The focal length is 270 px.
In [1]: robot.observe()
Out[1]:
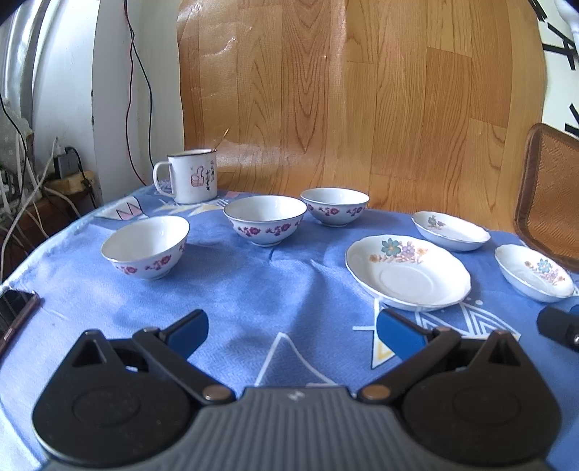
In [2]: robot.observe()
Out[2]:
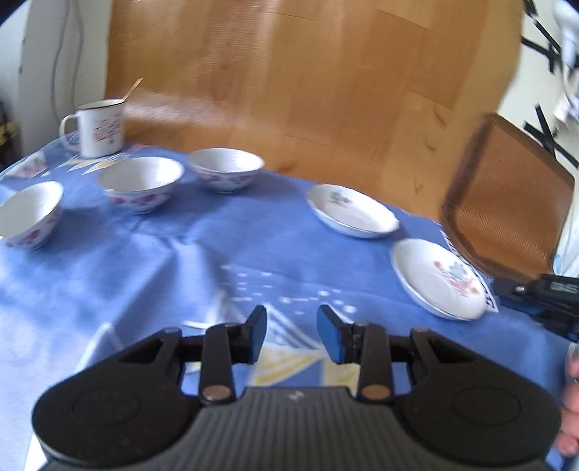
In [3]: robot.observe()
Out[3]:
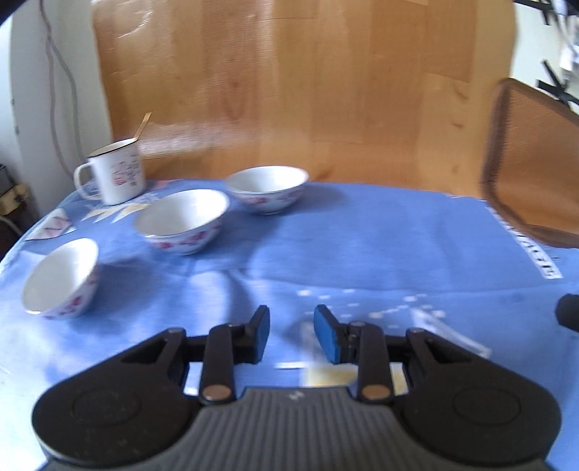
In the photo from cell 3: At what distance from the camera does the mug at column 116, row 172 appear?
Approximately 12.5 in
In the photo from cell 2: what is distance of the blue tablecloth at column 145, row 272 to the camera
Approximately 7.3 in
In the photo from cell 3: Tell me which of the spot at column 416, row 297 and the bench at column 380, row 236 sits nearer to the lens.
The spot at column 416, row 297
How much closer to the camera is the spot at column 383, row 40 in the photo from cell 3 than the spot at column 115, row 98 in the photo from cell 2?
3.7 in
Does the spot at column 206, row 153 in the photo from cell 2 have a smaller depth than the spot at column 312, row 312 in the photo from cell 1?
No
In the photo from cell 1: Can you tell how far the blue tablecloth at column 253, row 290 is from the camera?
Approximately 8.6 in
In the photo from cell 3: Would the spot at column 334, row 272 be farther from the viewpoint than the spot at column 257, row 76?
No
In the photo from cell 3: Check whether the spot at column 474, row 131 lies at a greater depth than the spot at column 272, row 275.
Yes
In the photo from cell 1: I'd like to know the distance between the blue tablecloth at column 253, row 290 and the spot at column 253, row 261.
Approximately 1.9 in
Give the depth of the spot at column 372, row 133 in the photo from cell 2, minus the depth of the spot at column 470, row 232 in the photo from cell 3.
5.3 in
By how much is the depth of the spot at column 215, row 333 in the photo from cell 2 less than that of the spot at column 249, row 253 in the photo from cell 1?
7.2 in
